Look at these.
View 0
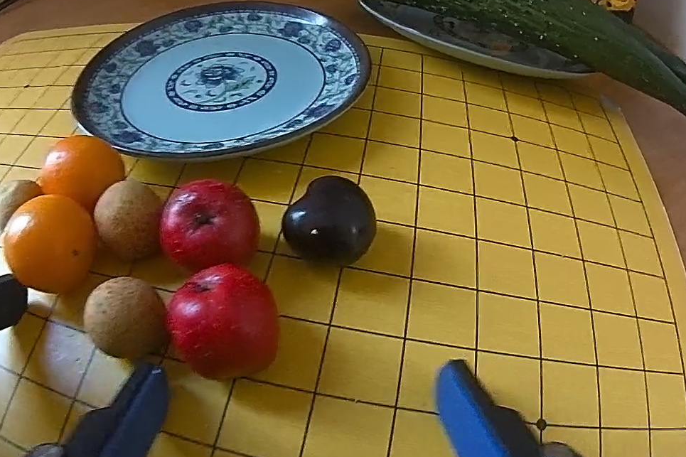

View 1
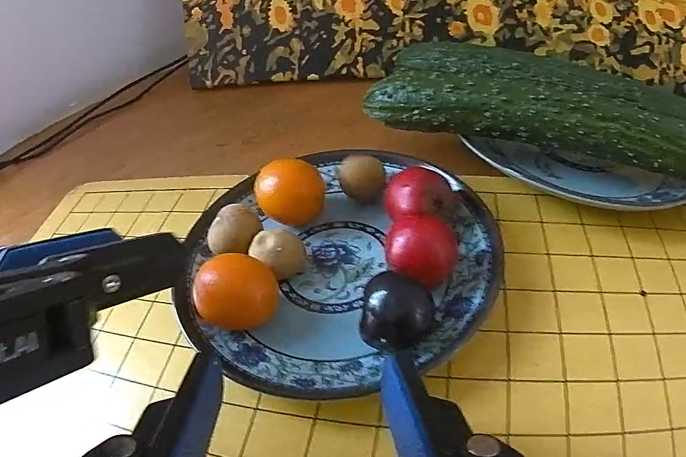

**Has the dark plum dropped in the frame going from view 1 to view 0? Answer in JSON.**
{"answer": "no"}

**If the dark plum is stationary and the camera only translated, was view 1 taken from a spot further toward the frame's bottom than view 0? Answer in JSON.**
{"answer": "no"}

